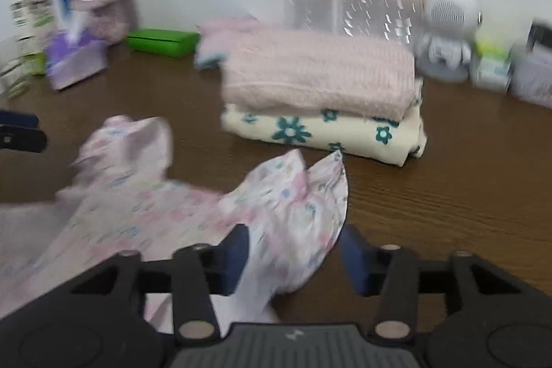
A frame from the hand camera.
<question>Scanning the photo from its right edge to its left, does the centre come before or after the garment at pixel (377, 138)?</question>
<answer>after</answer>
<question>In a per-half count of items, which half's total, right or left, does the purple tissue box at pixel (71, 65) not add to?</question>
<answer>right</answer>
